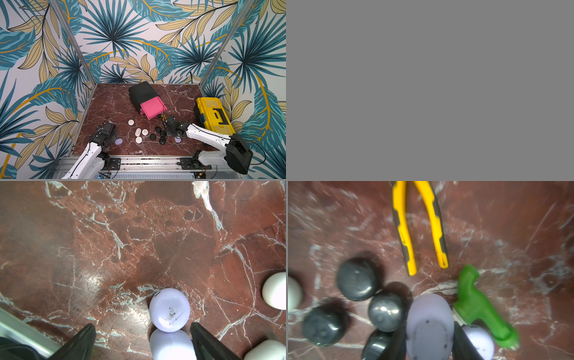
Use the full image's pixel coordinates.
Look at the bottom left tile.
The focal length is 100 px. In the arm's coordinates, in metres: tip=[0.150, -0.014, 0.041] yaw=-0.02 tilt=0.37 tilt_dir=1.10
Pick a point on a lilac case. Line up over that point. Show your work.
Lilac case: at (171, 345)
Going straight down, the gripper lands at: (138, 307)
Error right in the picture ≈ 0.034 m
Error up in the picture ≈ -0.032 m
Picture right, in the arm's axes = (cos(yaw), sin(yaw)) = (cos(-0.02), sin(-0.02)) = (1.000, -0.020)
Picture up, in the arm's axes = (-sin(yaw), cos(yaw)) = (0.020, 1.000)
Move = error right × picture right + error up × picture up = 0.034 × (1.000, -0.020) + (-0.032) × (0.020, 1.000) = (0.033, -0.033) m
Target = tip + move = (0.150, -0.014) + (0.033, -0.033) = (0.183, -0.047) m
Distance to move = √(0.033² + (-0.033)²) = 0.047 m
Lined up already (within 0.02 m)? 0.047 ≥ 0.02, so no
